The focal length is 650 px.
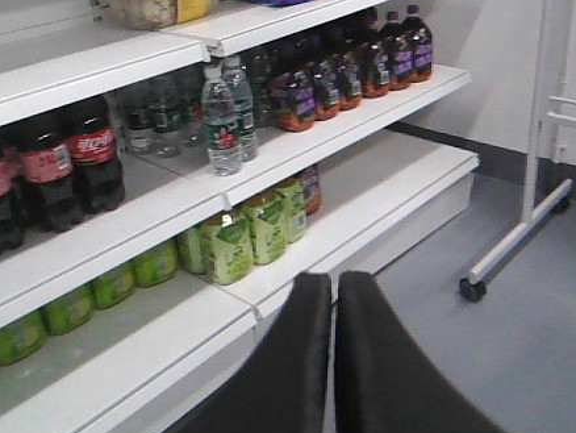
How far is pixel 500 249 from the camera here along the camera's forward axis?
159.2 centimetres

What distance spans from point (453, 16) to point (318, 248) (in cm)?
90.8

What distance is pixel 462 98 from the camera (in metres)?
2.034

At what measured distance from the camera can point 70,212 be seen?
1169 mm

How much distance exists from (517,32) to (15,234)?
1419mm

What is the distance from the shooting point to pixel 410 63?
1.633 m

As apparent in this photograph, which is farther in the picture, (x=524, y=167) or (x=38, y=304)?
(x=524, y=167)

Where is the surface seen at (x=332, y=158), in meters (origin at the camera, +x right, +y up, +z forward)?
(0.129, 0.170, 1.908)

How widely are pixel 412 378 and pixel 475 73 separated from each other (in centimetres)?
201.3

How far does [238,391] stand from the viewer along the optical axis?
0.267ft

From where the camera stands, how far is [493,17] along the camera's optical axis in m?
1.834

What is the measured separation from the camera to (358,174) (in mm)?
1819

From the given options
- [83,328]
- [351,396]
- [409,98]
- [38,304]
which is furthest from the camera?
[409,98]

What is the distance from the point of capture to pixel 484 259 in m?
1.559

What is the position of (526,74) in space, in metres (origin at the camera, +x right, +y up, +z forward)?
(0.701, 0.416, 1.849)

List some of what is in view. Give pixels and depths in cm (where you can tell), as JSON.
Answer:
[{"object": "water bottles", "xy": [224, 119]}, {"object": "dark red-labelled bottles", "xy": [48, 171], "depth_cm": 111.1}]

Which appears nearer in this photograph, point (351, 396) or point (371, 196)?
point (351, 396)

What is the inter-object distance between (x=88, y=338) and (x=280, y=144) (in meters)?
0.546
